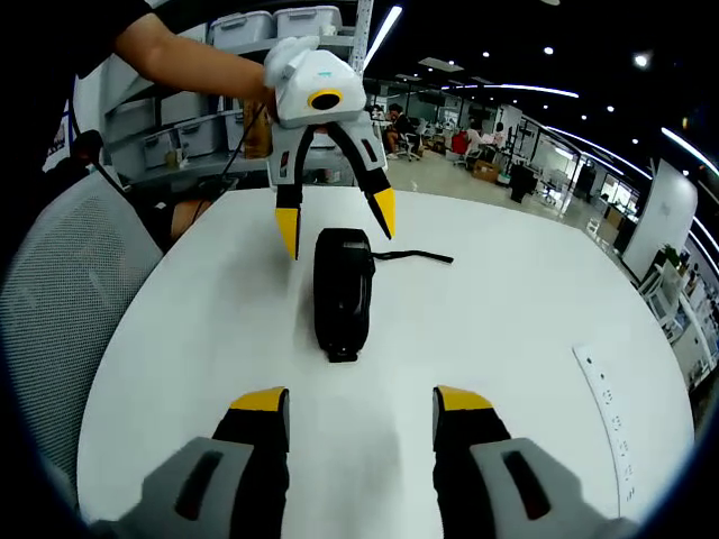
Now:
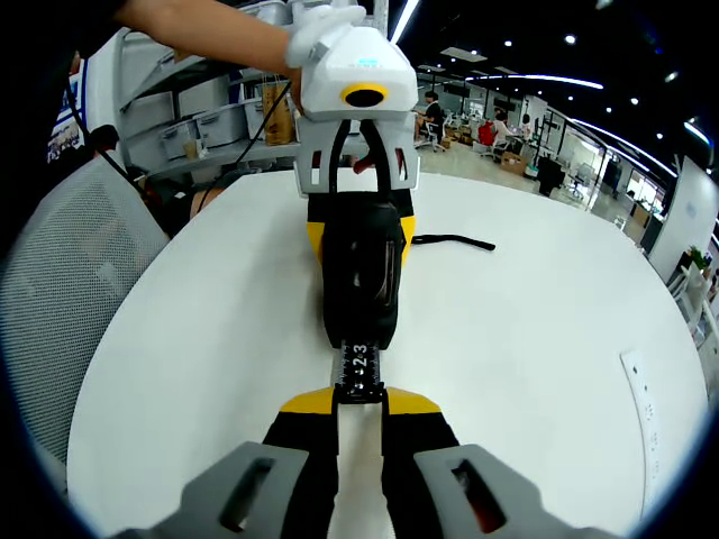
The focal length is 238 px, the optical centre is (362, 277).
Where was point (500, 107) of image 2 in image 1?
[474, 115]
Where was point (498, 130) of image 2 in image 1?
[471, 139]
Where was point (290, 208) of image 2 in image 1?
[271, 225]
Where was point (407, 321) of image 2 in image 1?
[377, 326]
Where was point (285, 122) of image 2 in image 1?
[264, 136]
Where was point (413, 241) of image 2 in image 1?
[380, 258]
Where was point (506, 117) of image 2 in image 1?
[480, 125]
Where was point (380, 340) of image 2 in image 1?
[353, 342]
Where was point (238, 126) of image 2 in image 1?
[218, 136]
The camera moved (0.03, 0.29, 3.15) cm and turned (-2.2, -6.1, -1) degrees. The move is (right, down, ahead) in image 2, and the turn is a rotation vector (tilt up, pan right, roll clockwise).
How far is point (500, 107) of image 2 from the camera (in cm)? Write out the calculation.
Match in image 1: (474, 115)
Lens distortion: too large to triangulate
Depth ≈ 378.2 cm
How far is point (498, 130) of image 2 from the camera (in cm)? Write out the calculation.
Match in image 1: (471, 139)
Lens distortion: too large to triangulate
Depth ≈ 360.7 cm
